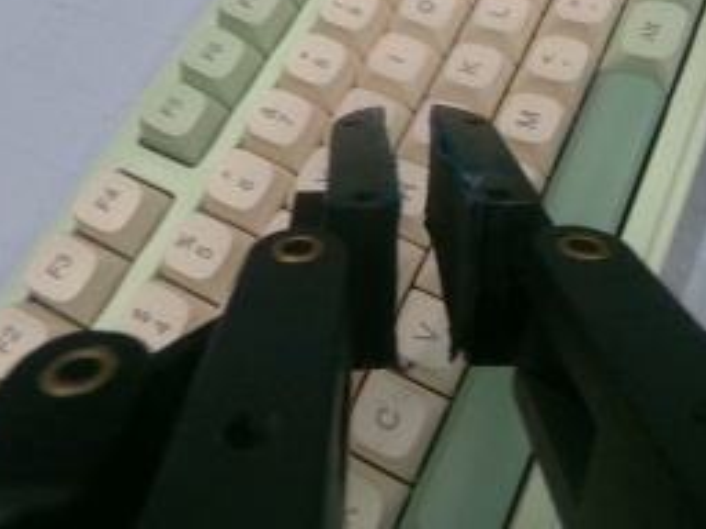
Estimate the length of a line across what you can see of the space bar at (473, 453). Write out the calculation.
Actual size: about 1.7 cm
Endpoints: (439, 439), (523, 475)
Apparent size = sqrt((523 - 439)^2 + (475 - 439)^2) = 91 px
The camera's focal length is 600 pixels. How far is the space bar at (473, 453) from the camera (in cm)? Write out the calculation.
Distance = focal length * actual size / apparent size = 600 * 1.7 / 91 = 11.2 cm
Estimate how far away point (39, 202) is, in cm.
19.8
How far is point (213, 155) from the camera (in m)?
0.155
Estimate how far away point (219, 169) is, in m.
0.146
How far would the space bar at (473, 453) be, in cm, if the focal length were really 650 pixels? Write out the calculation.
Distance = focal length * actual size / apparent size = 650 * 1.7 / 91 = 12.1 cm
